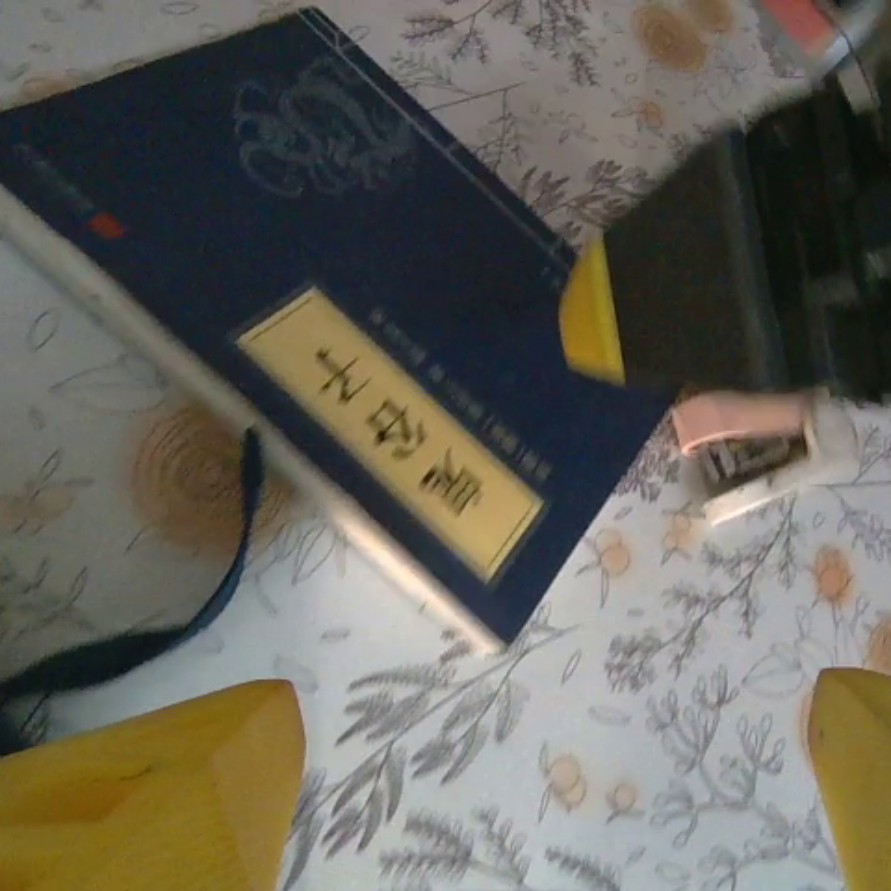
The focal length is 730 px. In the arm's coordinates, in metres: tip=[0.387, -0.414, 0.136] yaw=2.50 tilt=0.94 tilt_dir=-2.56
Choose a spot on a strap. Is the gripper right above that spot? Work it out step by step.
Strap: pixel (93, 663)
Going straight down, the gripper lands at: (375, 735)
Gap right in the image ≈ -0.068 m
Gap up in the image ≈ 0.016 m
Image right, in the arm's axes = (cos(yaw), sin(yaw)) = (cos(2.50), sin(2.50)) = (-0.801, 0.598)
Image up, in the arm's axes = (-sin(yaw), cos(yaw)) = (-0.598, -0.801)
Move = gap right * image right + gap up * image up = -0.068 * (-0.801, 0.598) + 0.016 * (-0.598, -0.801) = (0.045, -0.053) m
New position = tip + move = (0.387, -0.414) + (0.045, -0.053) = (0.432, -0.467) m
Length of the move = sqrt(0.045^2 + (-0.053)^2) = 0.070 m
Lined up (within 0.02 m)? 0.070 >= 0.02, so no
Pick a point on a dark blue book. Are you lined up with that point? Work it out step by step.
Dark blue book: pixel (258, 212)
Going straight down, the gripper lands at: (375, 735)
Gap right in the image ≈ -0.050 m
Gap up in the image ≈ 0.137 m
Image right, in the arm's axes = (cos(yaw), sin(yaw)) = (cos(2.50), sin(2.50)) = (-0.801, 0.598)
Image up, in the arm's axes = (-sin(yaw), cos(yaw)) = (-0.598, -0.801)
Move = gap right * image right + gap up * image up = -0.050 * (-0.801, 0.598) + 0.137 * (-0.598, -0.801) = (-0.042, -0.140) m
New position = tip + move = (0.387, -0.414) + (-0.042, -0.140) = (0.345, -0.554) m
Length of the move = sqrt((-0.042)^2 + (-0.140)^2) = 0.146 m
Lined up (within 0.02 m)? 0.146 >= 0.02, so no
